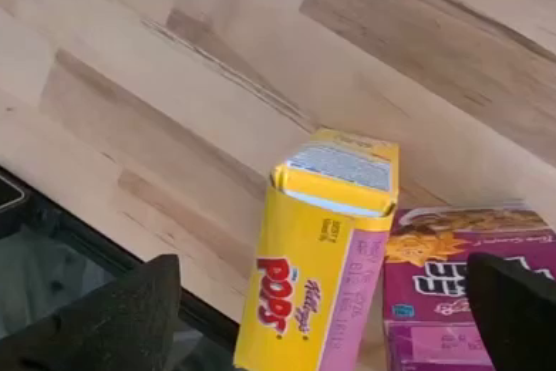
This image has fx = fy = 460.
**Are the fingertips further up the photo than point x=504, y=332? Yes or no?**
Yes

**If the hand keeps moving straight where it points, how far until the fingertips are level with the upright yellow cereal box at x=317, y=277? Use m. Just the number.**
0.026

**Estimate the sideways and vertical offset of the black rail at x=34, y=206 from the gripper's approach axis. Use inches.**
left 7.1, down 2.4

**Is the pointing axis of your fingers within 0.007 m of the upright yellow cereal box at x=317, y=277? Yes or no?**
No

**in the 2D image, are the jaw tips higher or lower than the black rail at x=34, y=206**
Lower

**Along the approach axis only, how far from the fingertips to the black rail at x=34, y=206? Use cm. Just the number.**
19.1

